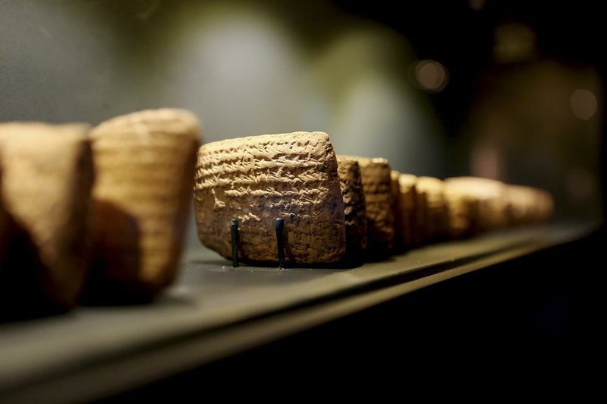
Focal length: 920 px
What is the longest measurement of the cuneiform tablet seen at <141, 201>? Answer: 4.4 cm
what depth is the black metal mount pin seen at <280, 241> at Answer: 27.9 cm
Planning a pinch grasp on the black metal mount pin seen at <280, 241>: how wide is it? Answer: 0.2 cm
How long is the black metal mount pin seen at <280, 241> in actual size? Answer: 1.5 cm
